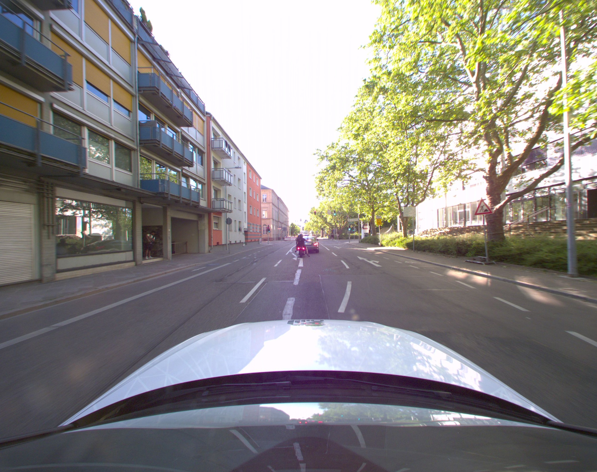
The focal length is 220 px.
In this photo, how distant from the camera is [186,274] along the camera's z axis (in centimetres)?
963

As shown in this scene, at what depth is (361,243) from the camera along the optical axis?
33.0m

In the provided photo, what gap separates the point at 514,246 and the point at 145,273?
16128mm

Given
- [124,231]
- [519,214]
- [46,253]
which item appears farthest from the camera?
[519,214]

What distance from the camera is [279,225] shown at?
2819 inches

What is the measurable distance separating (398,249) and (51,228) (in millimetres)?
21038

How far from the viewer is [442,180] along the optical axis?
1289 centimetres

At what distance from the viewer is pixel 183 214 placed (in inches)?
671

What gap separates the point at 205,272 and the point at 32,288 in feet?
16.6

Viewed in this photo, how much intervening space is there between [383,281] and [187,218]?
15.9 m

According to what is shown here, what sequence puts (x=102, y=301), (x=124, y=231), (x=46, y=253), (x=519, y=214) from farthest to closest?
1. (x=519, y=214)
2. (x=124, y=231)
3. (x=46, y=253)
4. (x=102, y=301)

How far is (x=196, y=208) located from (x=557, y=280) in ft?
59.5

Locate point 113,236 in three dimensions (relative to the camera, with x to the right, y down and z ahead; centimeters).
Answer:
(-917, 6, 1081)

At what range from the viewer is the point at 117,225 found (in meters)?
11.4

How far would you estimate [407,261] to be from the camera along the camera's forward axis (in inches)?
503

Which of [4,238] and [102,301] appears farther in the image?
[4,238]

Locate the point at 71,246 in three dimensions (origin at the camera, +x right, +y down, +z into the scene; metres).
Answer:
(-11.83, 0.62, 11.45)

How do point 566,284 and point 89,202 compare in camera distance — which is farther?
point 89,202

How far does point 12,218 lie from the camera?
267 inches

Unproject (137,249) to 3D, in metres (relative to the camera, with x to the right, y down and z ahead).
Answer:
(-8.59, 0.77, 11.64)

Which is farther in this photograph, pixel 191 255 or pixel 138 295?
pixel 191 255

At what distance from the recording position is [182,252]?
64.3 feet

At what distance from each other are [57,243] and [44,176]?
2291 millimetres
